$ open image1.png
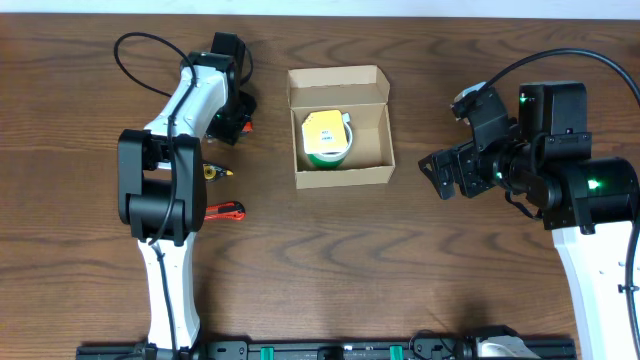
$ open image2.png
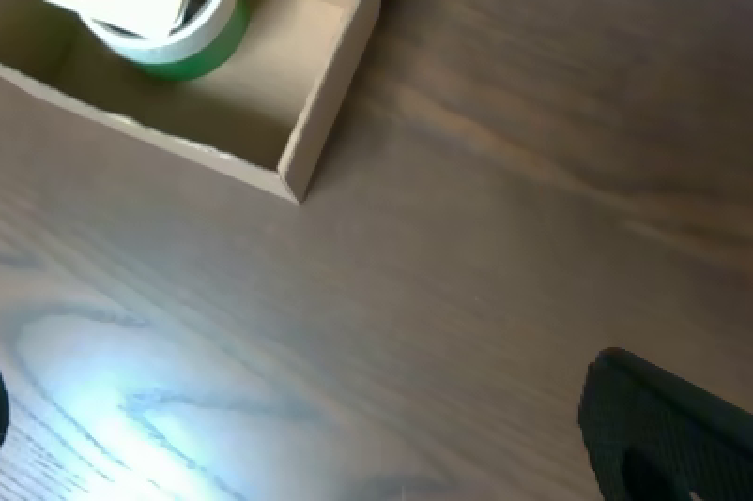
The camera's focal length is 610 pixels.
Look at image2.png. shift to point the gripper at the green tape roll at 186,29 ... Left 5.5 cm, up 0.9 cm
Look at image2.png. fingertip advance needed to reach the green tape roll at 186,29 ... 25.0 cm
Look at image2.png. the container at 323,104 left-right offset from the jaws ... Right 1.6 cm
